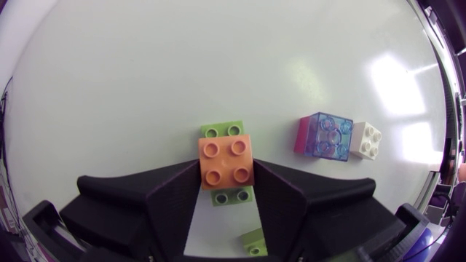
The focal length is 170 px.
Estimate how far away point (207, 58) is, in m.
0.144
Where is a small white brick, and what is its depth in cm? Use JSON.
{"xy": [365, 140], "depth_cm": 11.6}
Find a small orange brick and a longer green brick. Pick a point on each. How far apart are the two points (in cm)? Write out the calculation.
Small orange brick: at (227, 160), depth: about 9.8 cm
Longer green brick: at (225, 131), depth: about 11.7 cm
Difference in the image plane: about 1.6 cm
Depth difference = 11.7 - 9.8 = 1.9 cm
Distance = sqrt(difference in the image plane^2 + depth difference^2) = sqrt(1.6^2 + 1.9^2) = 2.5 cm
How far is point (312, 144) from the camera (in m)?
0.104
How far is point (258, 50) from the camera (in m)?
0.144
